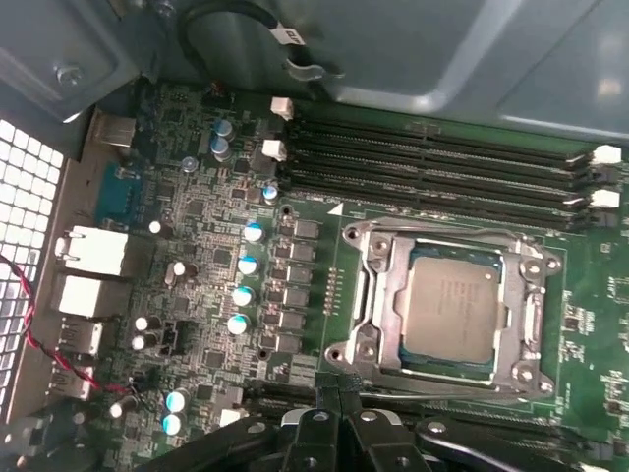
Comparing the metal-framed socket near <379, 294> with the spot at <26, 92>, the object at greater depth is the metal-framed socket near <379, 294>.
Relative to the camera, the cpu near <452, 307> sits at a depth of 17 centimetres.
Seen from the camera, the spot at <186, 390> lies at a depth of 17 centimetres.
